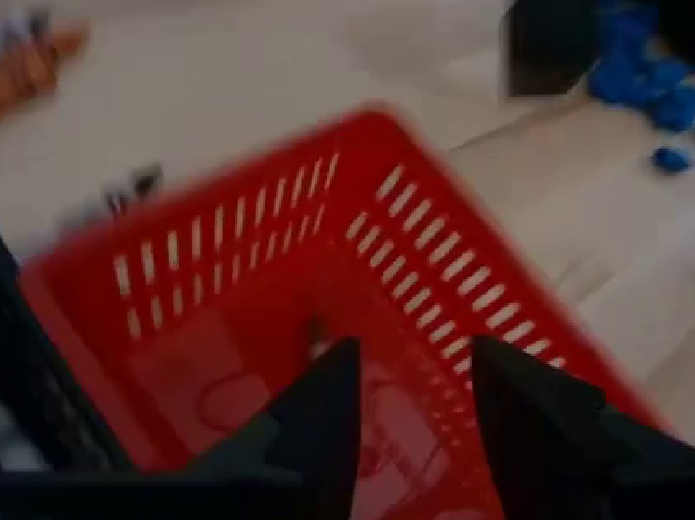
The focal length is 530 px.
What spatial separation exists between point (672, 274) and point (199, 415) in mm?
243

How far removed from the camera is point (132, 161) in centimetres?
19.3

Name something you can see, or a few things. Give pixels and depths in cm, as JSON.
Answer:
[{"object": "red basket", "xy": [335, 294], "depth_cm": 19.3}]

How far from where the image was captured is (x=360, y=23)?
0.891 ft

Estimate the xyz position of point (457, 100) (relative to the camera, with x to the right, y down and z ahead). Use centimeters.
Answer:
(5.7, -8.2, 27.1)

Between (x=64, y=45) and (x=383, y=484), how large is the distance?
193mm

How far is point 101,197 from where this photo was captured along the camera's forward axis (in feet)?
0.602

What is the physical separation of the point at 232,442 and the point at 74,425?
70 mm

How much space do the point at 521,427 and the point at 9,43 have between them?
0.211m

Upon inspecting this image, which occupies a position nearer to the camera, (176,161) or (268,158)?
(268,158)

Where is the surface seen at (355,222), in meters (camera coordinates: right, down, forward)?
(0.003, -0.014, 0.191)

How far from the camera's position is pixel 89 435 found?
109 millimetres

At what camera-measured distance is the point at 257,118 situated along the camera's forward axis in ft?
0.727

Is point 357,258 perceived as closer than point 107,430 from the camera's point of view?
No

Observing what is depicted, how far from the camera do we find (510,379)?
0.079m

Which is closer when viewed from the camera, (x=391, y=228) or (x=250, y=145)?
(x=391, y=228)

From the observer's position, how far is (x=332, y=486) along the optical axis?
0.062m

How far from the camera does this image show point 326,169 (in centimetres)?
16.2
